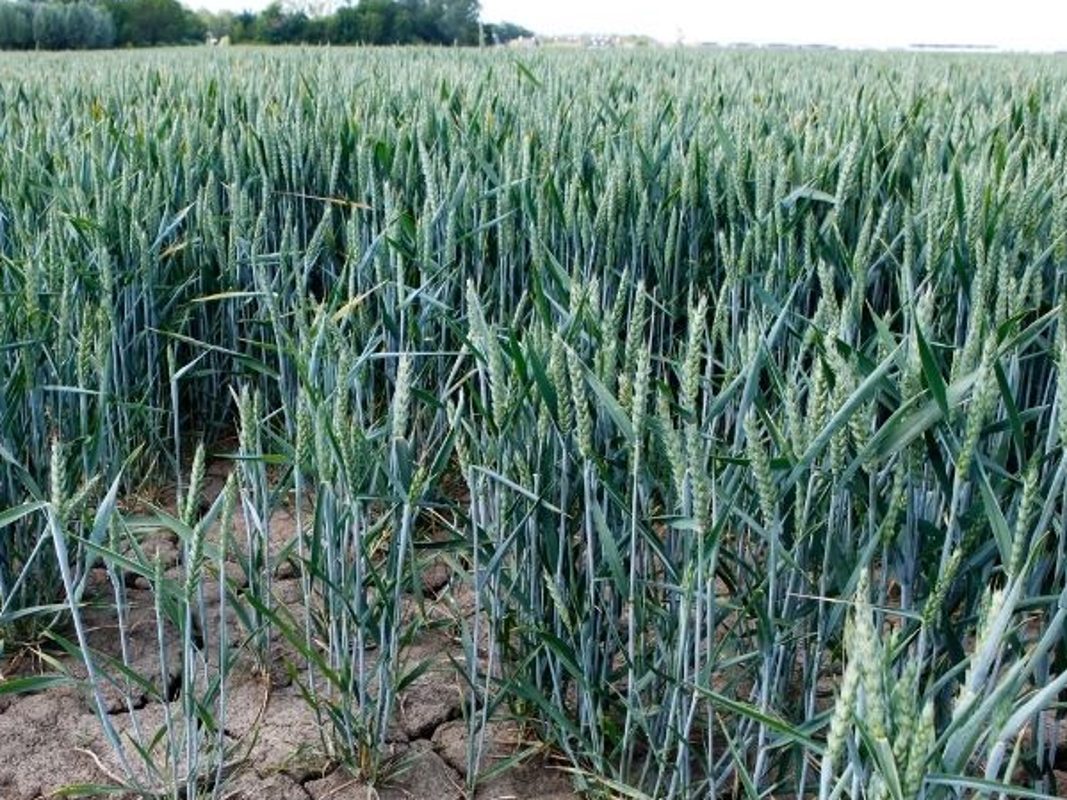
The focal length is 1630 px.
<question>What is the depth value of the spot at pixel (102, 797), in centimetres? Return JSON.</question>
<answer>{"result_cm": 206.7}</answer>
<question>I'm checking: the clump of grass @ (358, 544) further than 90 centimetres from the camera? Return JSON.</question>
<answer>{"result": true}</answer>
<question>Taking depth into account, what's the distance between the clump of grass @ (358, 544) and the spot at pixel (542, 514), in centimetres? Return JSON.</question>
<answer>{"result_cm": 25.0}</answer>
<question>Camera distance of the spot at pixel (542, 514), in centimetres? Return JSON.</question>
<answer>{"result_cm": 199.3}</answer>
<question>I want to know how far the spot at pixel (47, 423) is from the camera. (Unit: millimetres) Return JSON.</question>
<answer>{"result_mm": 2480}</answer>
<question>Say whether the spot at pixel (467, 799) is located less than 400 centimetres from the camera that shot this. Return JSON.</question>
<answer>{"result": true}</answer>
